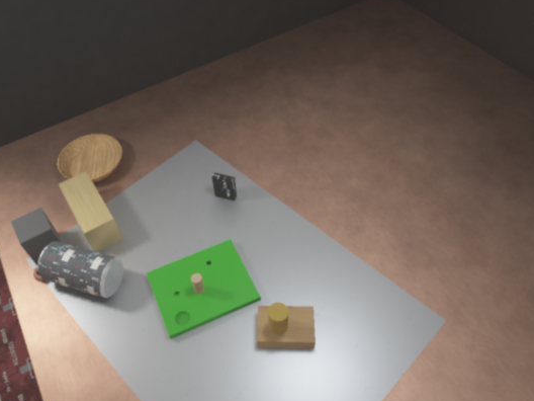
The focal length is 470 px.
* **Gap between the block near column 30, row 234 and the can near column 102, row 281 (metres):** 0.006
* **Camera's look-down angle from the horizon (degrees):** 52
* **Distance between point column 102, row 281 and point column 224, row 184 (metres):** 0.268
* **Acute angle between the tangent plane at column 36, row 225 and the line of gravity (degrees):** 90
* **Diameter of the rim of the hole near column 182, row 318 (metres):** 0.024
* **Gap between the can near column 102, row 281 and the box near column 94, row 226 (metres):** 0.016
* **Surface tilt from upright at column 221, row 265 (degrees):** 90
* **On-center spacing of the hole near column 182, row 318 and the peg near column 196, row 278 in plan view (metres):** 0.054
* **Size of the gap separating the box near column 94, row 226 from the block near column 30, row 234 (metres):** 0.041
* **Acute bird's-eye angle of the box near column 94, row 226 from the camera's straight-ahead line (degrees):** 33
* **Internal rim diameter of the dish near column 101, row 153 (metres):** 0.126
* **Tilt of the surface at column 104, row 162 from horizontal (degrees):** 0
